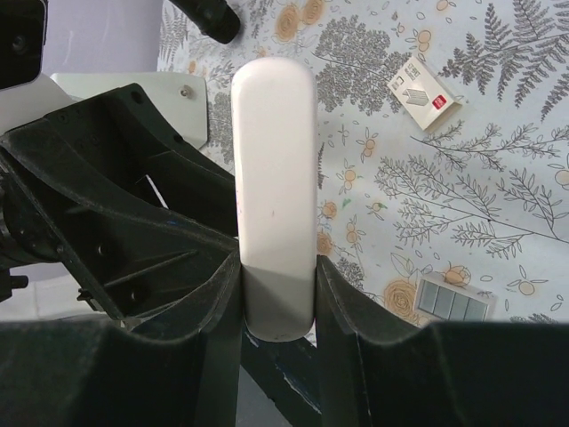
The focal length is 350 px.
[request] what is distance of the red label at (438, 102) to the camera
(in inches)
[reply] 10.2
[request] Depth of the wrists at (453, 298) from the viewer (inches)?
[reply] 10.6
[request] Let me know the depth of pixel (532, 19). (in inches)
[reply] 8.9
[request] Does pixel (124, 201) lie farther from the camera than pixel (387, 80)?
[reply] no
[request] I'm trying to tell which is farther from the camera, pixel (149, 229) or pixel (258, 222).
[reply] pixel (149, 229)
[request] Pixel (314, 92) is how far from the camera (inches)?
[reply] 4.2
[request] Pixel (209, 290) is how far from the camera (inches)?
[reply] 4.0
